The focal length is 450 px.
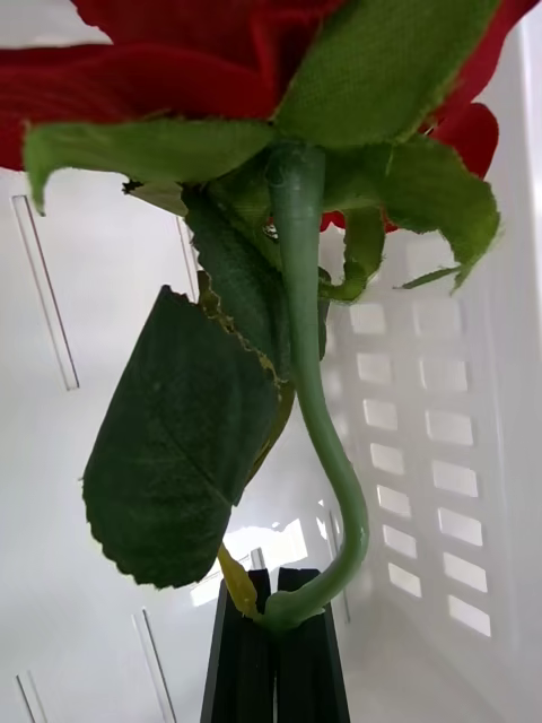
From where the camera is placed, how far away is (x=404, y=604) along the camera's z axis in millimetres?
249

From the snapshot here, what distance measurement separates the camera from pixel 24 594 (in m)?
0.172

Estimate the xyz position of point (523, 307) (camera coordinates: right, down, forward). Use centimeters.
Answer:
(9.2, -2.0, 15.7)

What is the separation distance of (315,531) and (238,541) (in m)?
0.047

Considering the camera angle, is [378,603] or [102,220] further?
[378,603]

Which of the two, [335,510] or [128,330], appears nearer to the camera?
[128,330]

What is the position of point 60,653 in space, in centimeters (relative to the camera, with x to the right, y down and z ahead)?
(-8.4, 11.9, 18.0)

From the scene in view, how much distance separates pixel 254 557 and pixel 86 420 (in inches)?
4.30

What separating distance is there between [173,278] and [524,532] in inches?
7.06

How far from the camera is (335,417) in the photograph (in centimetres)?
24.2

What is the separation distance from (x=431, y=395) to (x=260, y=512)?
101 millimetres

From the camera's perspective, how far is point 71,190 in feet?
0.555

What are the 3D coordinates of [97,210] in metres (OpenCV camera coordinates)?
(-0.066, -0.060, 0.174)

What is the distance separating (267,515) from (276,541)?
0.053 ft

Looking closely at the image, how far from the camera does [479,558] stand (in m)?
0.199

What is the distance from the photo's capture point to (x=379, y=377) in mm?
221

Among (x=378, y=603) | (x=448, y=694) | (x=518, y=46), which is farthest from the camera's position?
(x=378, y=603)

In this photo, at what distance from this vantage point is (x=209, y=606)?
0.695ft

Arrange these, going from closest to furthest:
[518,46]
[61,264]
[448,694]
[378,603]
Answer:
[518,46] → [61,264] → [448,694] → [378,603]

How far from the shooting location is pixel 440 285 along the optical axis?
0.182 meters

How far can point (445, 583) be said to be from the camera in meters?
0.219

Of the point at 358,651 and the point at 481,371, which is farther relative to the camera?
the point at 358,651

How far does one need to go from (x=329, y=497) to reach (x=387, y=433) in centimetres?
4.9
